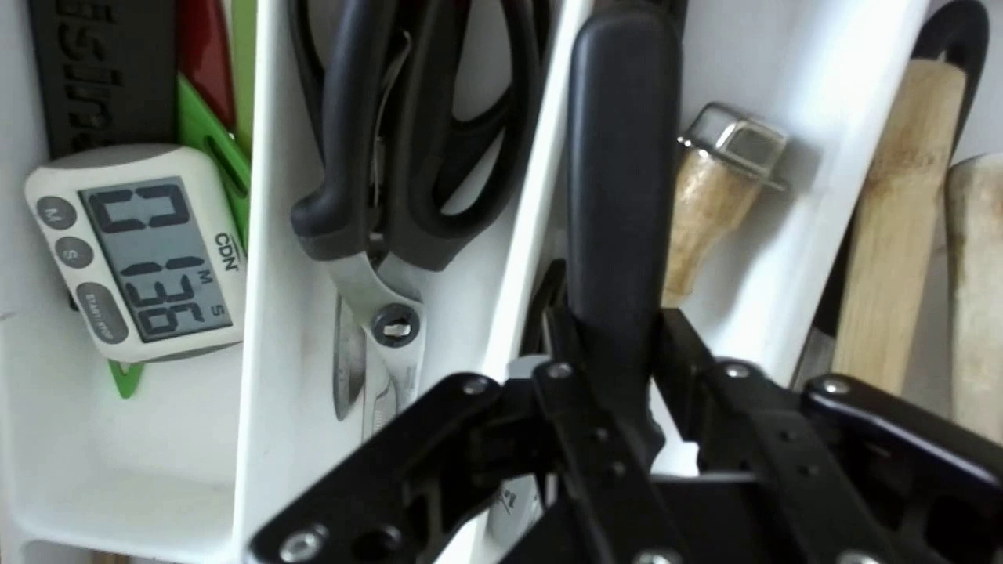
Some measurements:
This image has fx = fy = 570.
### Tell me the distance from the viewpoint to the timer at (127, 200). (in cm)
It's roughly 21 centimetres from the lens.

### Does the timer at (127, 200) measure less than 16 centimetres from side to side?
yes

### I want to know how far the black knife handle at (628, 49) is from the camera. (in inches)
The depth is 6 inches.

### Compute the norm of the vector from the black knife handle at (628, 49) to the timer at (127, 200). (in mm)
The distance is about 180 millimetres.

